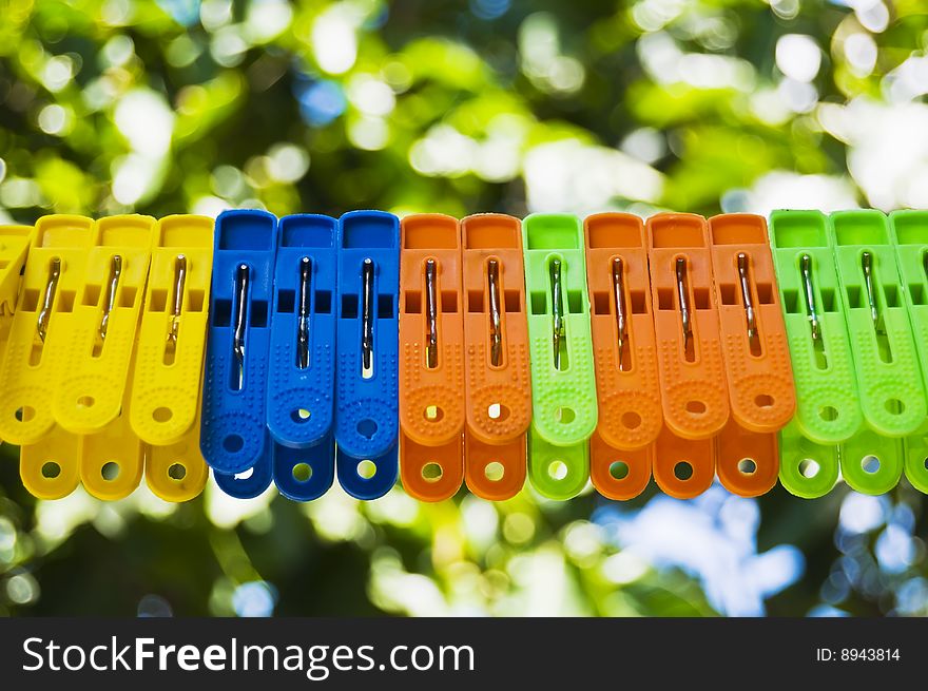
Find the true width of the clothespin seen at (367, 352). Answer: 0.014 m.
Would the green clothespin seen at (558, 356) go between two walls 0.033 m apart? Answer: Yep.
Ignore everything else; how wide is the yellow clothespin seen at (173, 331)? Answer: 0.016 m.
